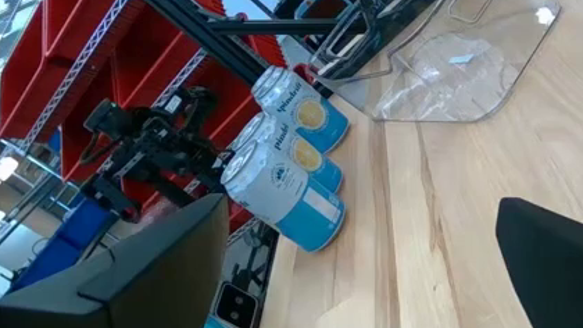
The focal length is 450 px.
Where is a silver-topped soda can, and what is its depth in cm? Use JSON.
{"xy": [269, 185], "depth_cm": 42.7}
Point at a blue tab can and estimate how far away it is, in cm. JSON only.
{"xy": [267, 129], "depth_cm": 48.6}
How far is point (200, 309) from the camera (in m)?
0.088
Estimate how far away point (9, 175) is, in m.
3.502
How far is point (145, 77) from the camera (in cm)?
162.0
